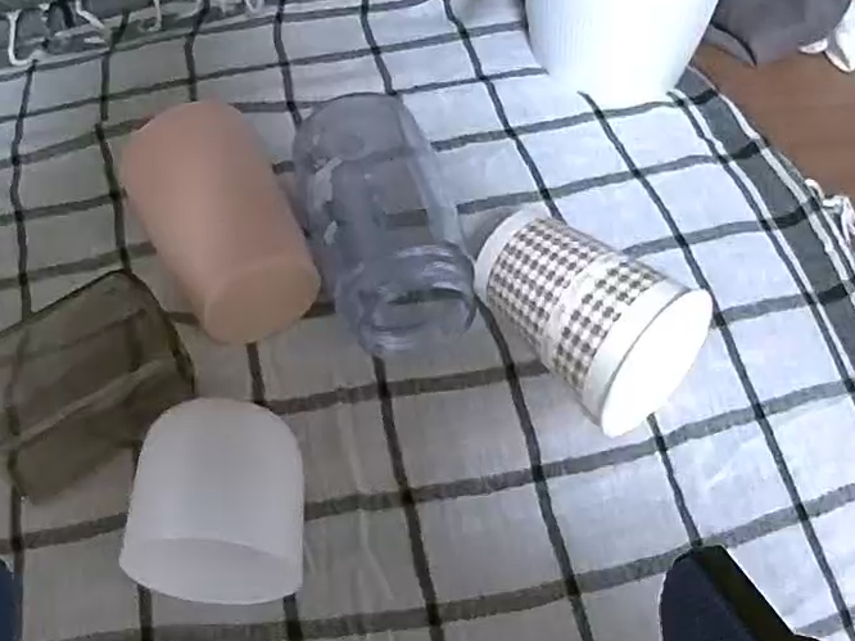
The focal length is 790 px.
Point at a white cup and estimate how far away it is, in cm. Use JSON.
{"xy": [212, 531], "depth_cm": 26.1}
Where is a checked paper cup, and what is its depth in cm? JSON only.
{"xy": [619, 333], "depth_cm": 29.3}
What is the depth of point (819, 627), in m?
0.27
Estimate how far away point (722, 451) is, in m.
0.32
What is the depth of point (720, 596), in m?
0.09
